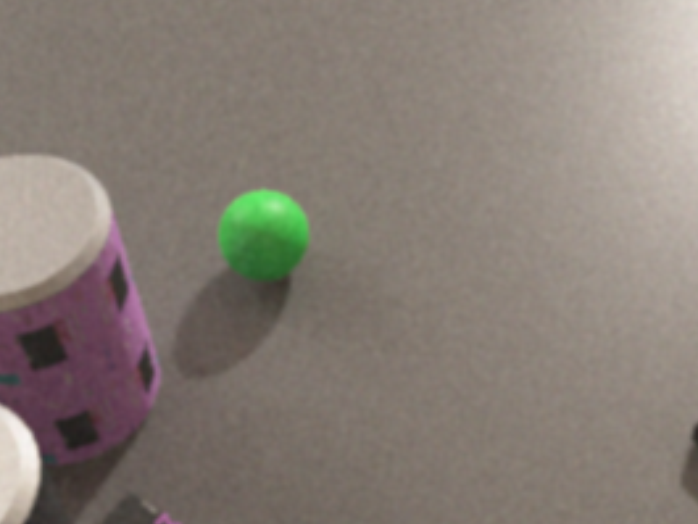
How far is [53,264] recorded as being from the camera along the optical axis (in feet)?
1.480

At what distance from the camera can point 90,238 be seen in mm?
458

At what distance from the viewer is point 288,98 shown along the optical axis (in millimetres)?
656

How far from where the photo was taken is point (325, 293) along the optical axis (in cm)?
57.5

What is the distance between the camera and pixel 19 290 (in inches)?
17.52

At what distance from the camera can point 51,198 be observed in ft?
1.545

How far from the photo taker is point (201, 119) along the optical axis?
0.650 meters

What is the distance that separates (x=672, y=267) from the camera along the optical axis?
1.872 ft

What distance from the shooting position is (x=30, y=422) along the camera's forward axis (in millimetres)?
499
